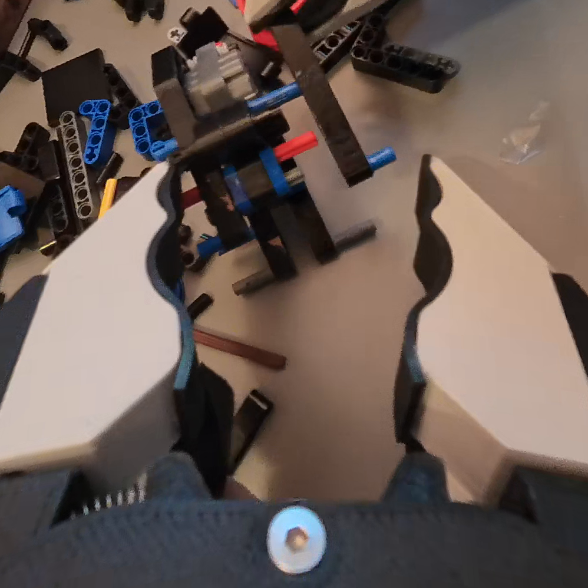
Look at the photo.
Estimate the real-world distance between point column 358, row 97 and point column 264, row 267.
7.9 centimeters.
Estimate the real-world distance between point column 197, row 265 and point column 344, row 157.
7.7 centimeters.
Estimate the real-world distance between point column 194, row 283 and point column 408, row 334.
12.0 centimeters.
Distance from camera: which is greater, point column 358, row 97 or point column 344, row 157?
Point column 358, row 97.
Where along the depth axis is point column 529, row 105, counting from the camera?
16.6 centimeters.
